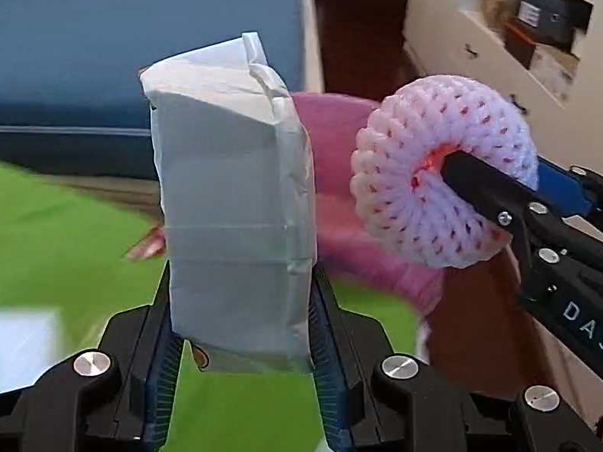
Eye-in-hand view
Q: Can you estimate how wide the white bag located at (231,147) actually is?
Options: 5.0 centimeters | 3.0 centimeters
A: 3.0 centimeters
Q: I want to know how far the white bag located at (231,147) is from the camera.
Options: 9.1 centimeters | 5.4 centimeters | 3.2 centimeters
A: 9.1 centimeters
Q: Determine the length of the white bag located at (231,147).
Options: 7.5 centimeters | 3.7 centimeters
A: 7.5 centimeters
